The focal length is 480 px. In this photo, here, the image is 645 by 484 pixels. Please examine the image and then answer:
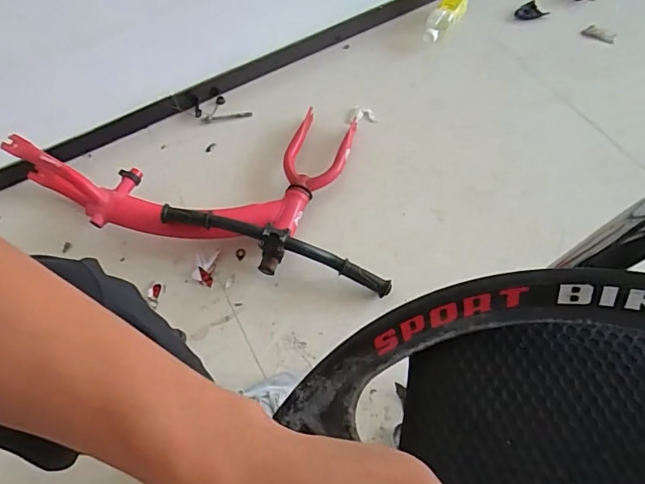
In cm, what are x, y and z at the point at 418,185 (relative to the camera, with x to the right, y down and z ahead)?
(18.8, -11.2, 93.2)

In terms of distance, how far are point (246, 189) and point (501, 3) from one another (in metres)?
0.806

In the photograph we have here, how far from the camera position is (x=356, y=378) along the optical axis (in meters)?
0.341

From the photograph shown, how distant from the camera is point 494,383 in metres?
0.308

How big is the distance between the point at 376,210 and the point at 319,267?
162 millimetres

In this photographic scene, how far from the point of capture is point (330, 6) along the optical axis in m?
1.364

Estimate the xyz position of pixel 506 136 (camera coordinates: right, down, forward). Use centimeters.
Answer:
(37.4, -21.5, 97.4)

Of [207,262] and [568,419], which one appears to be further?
[207,262]

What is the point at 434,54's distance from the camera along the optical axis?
108.3 centimetres

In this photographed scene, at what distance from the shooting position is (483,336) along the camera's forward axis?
0.322m

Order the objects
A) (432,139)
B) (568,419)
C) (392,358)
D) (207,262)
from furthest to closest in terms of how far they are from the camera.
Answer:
(432,139) > (207,262) > (392,358) > (568,419)

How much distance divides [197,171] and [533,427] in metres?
0.854

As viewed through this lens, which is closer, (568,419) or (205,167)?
(568,419)

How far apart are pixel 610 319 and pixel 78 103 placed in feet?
3.013

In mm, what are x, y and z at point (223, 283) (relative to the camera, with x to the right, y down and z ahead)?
(-176, 73, 855)

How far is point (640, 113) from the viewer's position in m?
0.949

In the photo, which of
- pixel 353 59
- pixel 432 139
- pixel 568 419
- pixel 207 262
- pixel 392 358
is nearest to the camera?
pixel 568 419

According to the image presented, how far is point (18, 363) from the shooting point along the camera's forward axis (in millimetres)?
213

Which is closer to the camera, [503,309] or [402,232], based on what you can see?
[503,309]

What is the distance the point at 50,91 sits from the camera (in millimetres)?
841

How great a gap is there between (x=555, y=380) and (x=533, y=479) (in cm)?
5.9

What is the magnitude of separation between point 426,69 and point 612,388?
0.903 metres

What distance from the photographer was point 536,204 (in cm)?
87.6
